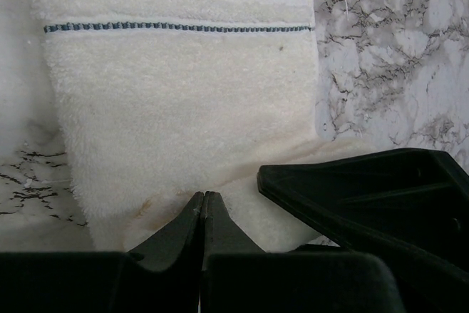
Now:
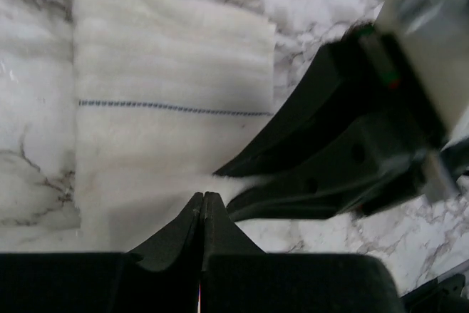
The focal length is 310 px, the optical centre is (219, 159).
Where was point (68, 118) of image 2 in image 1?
[25, 67]
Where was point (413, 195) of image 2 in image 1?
moved
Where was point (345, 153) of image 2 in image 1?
moved
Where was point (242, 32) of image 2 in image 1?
out of view
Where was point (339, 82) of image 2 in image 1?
moved
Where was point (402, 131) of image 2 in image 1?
moved
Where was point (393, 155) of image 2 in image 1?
moved
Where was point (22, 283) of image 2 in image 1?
on the gripper
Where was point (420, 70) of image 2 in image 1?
out of view
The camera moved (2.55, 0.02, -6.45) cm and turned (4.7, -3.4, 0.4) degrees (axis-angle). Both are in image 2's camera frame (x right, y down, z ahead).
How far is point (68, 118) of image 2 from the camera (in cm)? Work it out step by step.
Match in image 1: (25, 67)
Lens distortion: small
Corrected for the turn = (25, 67) rotated by (-4.7, 3.4, -0.4) degrees = (53, 98)
Shift in y = 98 - 118 = -20 px
Pixels from centre = 98 - 159 = -61 px
Depth = (focal length * move down - pixels from centre * move ahead) / shift = (310 * 0.02 - (-61) * (-6.45)) / (-20) = (6.2 - 393.45) / (-20) = -387.25 / (-20) = 19.4 cm
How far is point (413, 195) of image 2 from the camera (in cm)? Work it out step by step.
Match in image 1: it moved, so can't triangulate
Depth ≈ 13.5 cm
